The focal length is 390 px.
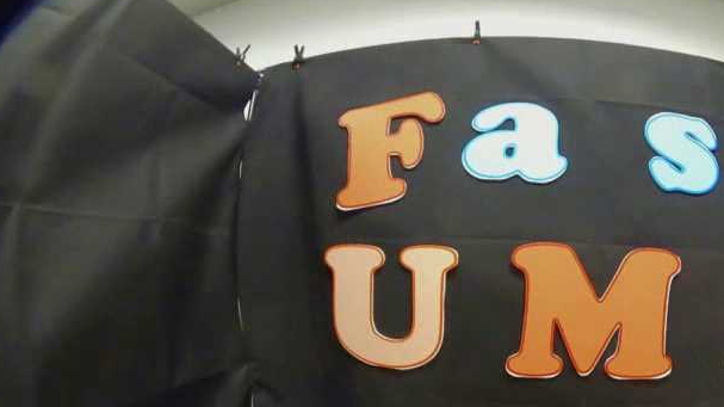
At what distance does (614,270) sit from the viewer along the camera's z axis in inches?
24.03

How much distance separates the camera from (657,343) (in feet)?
1.67

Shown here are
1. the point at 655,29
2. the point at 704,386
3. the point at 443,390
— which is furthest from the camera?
the point at 655,29

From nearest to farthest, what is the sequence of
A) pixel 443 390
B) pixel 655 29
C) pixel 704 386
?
pixel 704 386
pixel 443 390
pixel 655 29

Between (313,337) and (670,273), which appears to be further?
(313,337)

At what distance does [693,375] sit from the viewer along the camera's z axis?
1.435 ft

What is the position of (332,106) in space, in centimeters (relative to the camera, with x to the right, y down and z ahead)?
(-9.8, -31.2, 106.2)

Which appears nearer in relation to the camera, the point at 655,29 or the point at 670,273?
the point at 670,273

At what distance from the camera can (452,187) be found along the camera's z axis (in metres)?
0.83

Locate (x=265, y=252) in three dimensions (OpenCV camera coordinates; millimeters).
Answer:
(-279, 142, 1063)

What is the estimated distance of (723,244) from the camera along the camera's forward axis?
0.51 meters

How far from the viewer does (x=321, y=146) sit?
1035 millimetres

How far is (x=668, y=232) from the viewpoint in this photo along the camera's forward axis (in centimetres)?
58.2

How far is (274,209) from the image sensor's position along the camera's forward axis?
1085 mm

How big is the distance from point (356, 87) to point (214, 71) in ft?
1.47

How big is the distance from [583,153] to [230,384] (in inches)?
44.75

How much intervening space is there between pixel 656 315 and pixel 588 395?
0.23 metres

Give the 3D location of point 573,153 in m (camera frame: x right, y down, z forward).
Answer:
(0.448, -0.147, 0.745)

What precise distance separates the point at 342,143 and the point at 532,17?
2.294ft

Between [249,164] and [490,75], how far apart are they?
73.7 centimetres

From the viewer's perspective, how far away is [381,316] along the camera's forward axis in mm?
825

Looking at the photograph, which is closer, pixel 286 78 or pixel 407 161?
pixel 407 161

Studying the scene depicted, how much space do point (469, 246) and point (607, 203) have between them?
31.6cm
